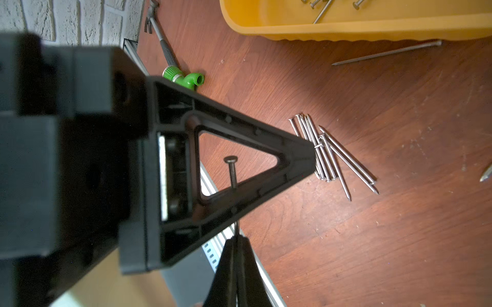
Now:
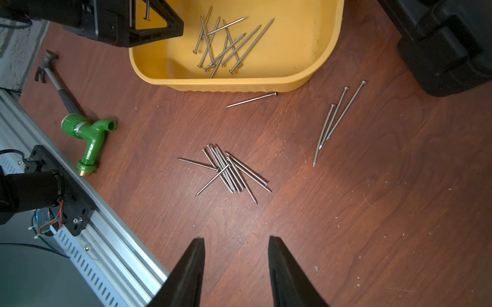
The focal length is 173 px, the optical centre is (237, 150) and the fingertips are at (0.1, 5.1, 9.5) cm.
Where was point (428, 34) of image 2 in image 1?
out of view
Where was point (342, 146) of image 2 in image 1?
out of view
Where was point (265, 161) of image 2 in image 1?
[380, 151]
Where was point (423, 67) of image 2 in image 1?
out of view
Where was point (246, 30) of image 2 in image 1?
out of view
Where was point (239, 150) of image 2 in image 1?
[340, 128]
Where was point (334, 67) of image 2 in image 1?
out of view
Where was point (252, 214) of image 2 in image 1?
[340, 209]
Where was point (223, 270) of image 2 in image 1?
[291, 248]
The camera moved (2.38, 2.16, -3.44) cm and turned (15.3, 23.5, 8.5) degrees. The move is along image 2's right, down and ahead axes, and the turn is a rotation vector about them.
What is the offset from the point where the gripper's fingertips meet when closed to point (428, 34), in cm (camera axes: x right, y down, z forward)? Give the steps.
Match in image 1: out of view, so can't triangulate
Depth by eye ~ 14.4 cm
Right of the camera ~ 16.0 cm
Down from the camera ~ -9.1 cm
Offset = (right, down, depth) - fingertips = (16.0, -9.1, 14.4) - (0.1, 5.1, 9.5) = (15.9, -14.2, 4.9) cm
Would the fingertips close on that exact spot? no
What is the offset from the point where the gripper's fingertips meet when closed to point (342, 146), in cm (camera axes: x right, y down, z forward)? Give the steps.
Match in image 1: out of view, so can't triangulate
Depth by eye ~ 20.8 cm
Right of the camera = (x - centre x) * depth / focal length = (342 - 237) * 20.8 / 173 = 12.6 cm
Down from the camera = (y - centre y) * depth / focal length = (146 - 150) * 20.8 / 173 = -0.5 cm
Offset = (right, down, depth) - fingertips = (12.6, -0.5, 20.8) - (0.1, 5.1, 9.5) = (12.5, -5.6, 11.3) cm
Would the fingertips close on that exact spot? no
